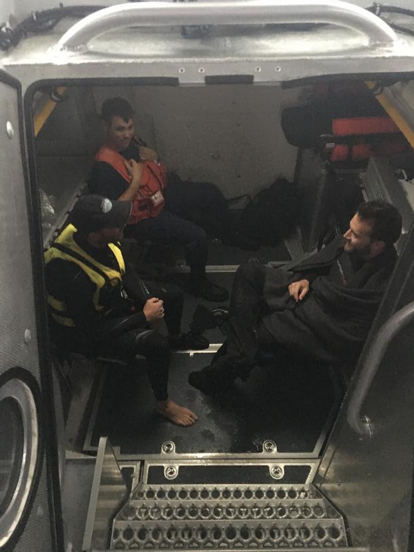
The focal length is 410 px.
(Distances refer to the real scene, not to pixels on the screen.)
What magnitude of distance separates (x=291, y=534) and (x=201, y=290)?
4.94ft

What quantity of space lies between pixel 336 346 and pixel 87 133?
203cm

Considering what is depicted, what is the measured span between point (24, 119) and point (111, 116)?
136cm

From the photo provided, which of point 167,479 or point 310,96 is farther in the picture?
point 310,96

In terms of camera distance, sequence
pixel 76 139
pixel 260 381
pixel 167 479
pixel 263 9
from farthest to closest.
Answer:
1. pixel 76 139
2. pixel 260 381
3. pixel 167 479
4. pixel 263 9

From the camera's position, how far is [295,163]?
315 centimetres

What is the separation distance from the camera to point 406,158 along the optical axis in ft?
7.07

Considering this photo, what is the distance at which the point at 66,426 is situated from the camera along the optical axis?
80.8 inches

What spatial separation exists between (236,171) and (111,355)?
74.2 inches

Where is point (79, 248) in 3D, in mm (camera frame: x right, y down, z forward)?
(-525, -115, 1710)

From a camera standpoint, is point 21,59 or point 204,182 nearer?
point 21,59

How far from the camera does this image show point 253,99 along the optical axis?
287 cm

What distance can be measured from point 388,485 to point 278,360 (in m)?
1.01

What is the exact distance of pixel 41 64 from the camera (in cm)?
110

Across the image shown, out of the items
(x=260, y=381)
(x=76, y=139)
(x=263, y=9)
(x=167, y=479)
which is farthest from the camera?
(x=76, y=139)

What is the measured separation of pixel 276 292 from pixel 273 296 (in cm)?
2

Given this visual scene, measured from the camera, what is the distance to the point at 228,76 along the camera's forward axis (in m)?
1.14

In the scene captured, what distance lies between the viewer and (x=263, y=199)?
3109mm

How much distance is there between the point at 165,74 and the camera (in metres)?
1.13

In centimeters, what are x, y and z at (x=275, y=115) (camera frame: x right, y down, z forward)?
(48, -114, 294)

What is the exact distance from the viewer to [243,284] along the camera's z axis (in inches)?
85.8

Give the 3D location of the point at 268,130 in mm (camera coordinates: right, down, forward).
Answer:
(450, -1057, 3014)

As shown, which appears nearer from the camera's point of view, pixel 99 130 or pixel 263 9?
pixel 263 9
